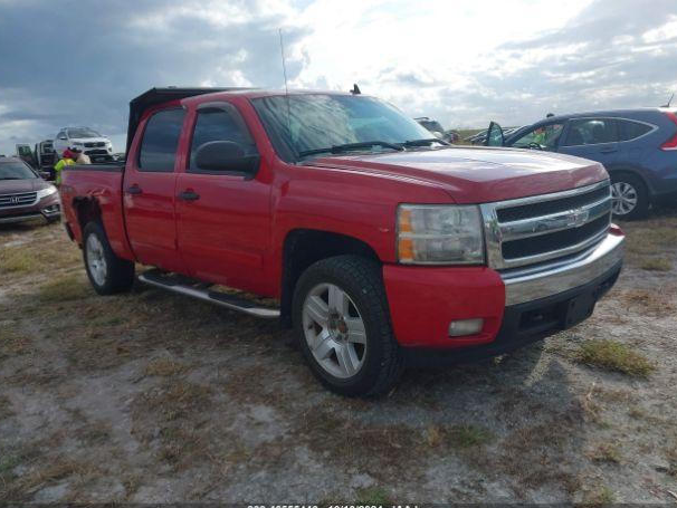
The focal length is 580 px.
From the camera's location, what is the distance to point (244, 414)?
10.7ft

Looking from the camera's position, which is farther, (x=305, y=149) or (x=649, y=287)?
(x=649, y=287)

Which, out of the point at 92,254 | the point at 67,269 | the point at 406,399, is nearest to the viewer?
the point at 406,399

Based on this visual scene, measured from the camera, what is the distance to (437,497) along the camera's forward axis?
95.8 inches

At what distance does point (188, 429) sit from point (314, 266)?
1122 millimetres

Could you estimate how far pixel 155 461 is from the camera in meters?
2.84

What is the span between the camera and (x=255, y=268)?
3.82 m

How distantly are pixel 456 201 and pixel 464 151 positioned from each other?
4.05 feet

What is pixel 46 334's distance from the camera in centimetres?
500

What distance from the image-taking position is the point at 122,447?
9.85 ft

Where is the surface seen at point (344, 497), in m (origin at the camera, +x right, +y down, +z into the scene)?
(0.03, 1.04, 2.47)

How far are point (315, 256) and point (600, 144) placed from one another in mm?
6594

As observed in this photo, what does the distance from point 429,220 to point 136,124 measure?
3.62 meters

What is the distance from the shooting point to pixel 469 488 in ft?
8.13

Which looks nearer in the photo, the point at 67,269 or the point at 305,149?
the point at 305,149

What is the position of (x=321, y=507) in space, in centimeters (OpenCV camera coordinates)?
(-7, 106, 242)

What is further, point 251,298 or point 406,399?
point 251,298

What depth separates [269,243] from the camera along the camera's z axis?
3.63 m

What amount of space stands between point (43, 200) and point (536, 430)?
1207 cm

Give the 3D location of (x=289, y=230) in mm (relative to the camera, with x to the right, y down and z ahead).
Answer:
(-291, -141, 3447)

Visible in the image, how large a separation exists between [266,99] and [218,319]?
1963 mm

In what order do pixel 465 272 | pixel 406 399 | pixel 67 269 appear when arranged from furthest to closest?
pixel 67 269 > pixel 406 399 > pixel 465 272

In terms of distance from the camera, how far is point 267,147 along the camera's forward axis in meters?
3.70
